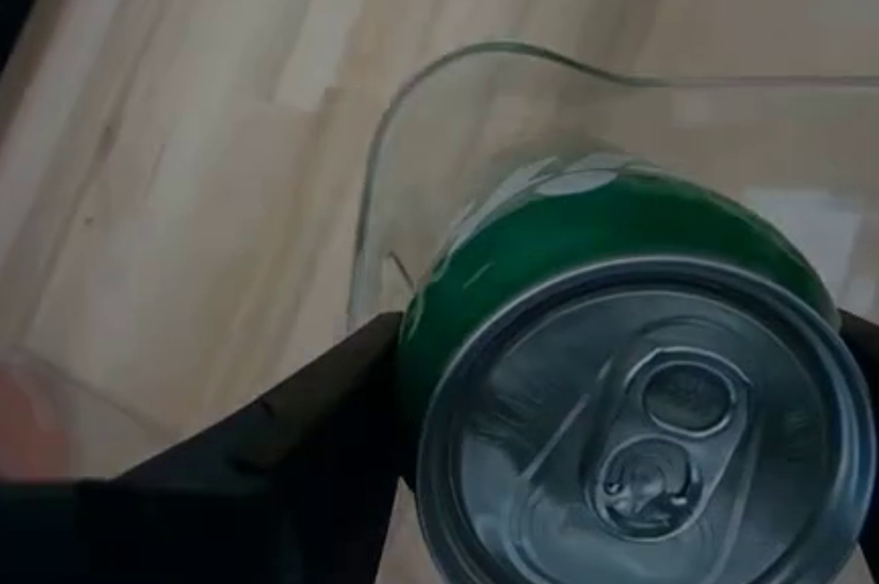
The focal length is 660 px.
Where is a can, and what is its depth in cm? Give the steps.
Pixel: (630, 380)
Edge pixels: (400, 370), (855, 370)
Size in the image = 855 − 400 = 455 px
Physical size ≈ 5.6 cm
Distance from the camera = focal length × physical size / size in the image = 660 × 5.6 / 455 = 8.1 cm
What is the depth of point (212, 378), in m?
0.260
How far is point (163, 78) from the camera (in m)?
0.285
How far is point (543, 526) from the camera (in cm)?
7.7
